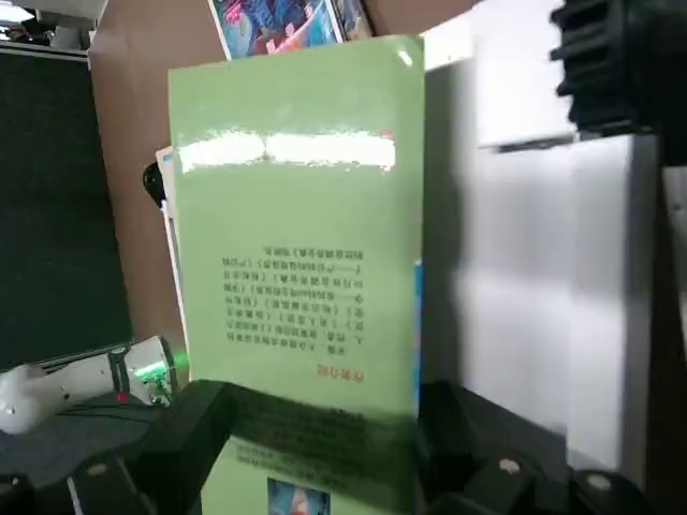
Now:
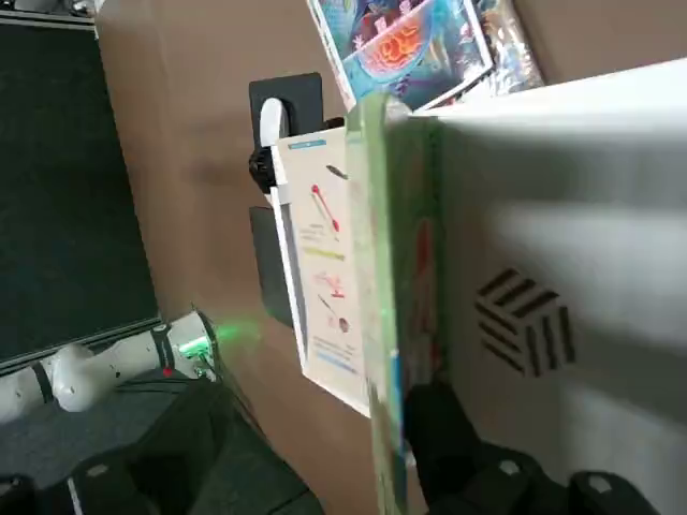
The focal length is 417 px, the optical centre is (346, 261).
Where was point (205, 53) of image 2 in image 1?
[163, 80]
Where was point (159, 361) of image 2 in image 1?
[113, 384]
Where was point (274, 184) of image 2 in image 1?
[163, 197]
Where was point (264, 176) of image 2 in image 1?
[154, 189]
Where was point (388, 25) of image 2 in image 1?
[276, 47]
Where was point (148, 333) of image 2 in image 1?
[105, 355]
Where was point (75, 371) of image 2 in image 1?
[20, 391]
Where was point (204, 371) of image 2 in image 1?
[158, 397]
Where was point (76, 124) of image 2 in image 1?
[63, 149]
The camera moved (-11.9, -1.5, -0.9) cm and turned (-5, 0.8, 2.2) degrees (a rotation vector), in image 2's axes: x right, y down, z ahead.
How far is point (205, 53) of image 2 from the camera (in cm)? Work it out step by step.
Same point in image 1: (163, 80)
Lens distortion: small
Corrected for the turn = (163, 80) rotated by (5, -0.8, -2.2) degrees = (140, 41)
Shift in x = 140 - 205 = -65 px
Pixels from centre = 140 - 346 = -206 px
Depth = (focal length * move right - pixels from centre * move ahead) / shift = (417 * (-11.9) - (-206) * (-0.9)) / (-65) = (-4962.3 - 185.4) / (-65) = -5147.7 / (-65) = 79.2 cm
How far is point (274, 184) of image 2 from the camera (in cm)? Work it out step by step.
Same point in image 1: (163, 197)
Lens distortion: small
Corrected for the turn = (163, 197) rotated by (5, -0.8, -2.2) degrees = (150, 166)
Shift in x = 150 - 274 = -124 px
Pixels from centre = 150 - 346 = -196 px
Depth = (focal length * move right - pixels from centre * move ahead) / shift = (417 * (-11.9) - (-196) * (-0.9)) / (-124) = (-4962.3 - 176.4) / (-124) = -5138.7 / (-124) = 41.4 cm
